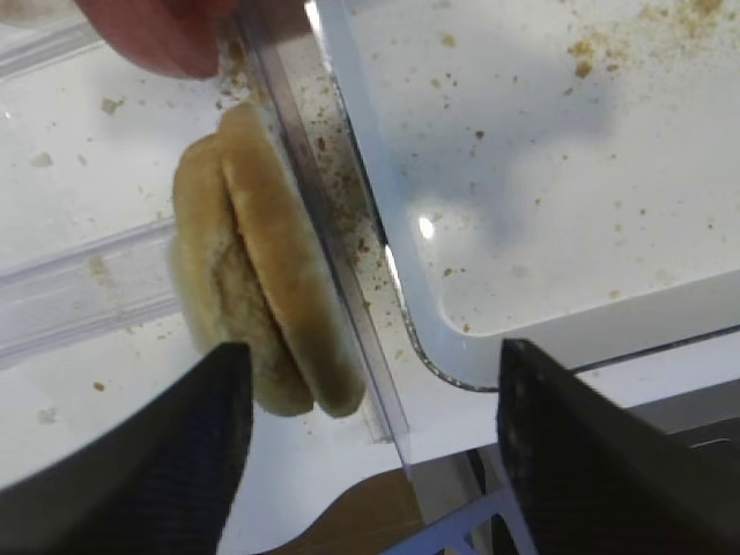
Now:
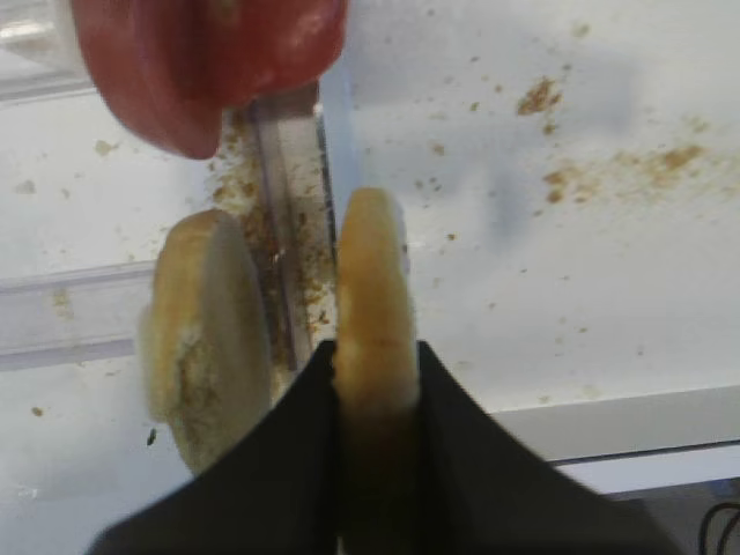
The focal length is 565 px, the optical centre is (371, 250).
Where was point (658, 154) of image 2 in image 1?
[686, 1]
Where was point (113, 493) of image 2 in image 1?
hidden
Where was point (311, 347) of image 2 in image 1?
[356, 278]
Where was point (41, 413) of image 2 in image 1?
[102, 387]
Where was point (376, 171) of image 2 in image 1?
[388, 77]
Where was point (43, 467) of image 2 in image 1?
hidden
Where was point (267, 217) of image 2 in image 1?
[285, 145]
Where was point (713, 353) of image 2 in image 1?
out of view
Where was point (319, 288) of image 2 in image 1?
[352, 215]
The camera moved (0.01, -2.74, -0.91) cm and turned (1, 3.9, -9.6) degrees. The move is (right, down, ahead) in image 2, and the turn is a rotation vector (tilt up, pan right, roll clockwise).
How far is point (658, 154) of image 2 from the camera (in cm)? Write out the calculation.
In image 1: (686, 1)
Lens distortion: small
Corrected for the turn = (686, 1) rotated by (-1, -3.9, 9.6) degrees = (670, 72)
Disparity in y = 72 - 154 = -82 px
Pixels from centre = 72 - 250 = -178 px
Depth = (focal length * move down - pixels from centre * move ahead) / disparity = (565 * (-2.74) - (-178) * (-0.91)) / (-82) = (-1548.1 - 161.98) / (-82) = -1710.08 / (-82) = 20.9 cm
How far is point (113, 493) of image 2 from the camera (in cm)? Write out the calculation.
In image 1: hidden, so can't triangulate
Depth by eye: about 25.4 cm
